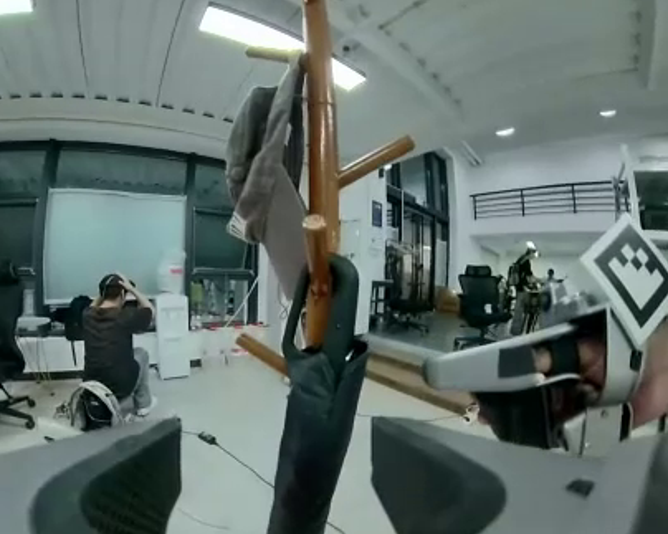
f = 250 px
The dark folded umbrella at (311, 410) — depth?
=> Depth: 7 in.
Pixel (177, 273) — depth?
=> Depth: 72 in.
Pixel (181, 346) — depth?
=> Depth: 70 in.
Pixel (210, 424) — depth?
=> Depth: 48 in.
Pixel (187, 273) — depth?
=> Depth: 90 in.
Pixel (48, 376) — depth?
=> Depth: 42 in.
